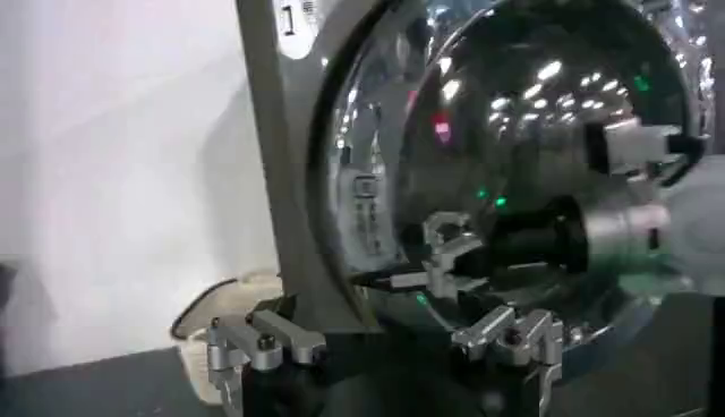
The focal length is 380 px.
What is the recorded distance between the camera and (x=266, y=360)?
0.137m

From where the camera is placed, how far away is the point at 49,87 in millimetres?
1091

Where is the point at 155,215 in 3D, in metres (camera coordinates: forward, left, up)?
(1.195, 0.667, -0.008)

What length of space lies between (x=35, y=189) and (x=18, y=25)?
0.464 meters

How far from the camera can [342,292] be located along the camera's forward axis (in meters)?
0.507

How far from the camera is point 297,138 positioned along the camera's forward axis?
46.0cm

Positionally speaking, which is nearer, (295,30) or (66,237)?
(295,30)

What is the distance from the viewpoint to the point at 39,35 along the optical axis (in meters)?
1.065

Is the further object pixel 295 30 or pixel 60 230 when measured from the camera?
pixel 60 230

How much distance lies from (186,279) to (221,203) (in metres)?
0.282

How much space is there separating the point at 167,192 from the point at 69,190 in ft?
0.934

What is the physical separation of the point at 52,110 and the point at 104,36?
0.881 ft

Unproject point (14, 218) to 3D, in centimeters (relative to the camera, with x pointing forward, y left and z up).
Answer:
(113.8, 107.0, -1.5)

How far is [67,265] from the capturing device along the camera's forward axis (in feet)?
3.884

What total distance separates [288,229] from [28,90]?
1.117m

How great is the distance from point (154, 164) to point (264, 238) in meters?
0.411

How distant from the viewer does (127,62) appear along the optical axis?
111.3cm

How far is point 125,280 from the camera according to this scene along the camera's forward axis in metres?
1.214

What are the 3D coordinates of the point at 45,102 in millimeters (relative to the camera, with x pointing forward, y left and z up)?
(1096, 938, 327)

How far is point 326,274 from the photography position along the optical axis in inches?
19.82
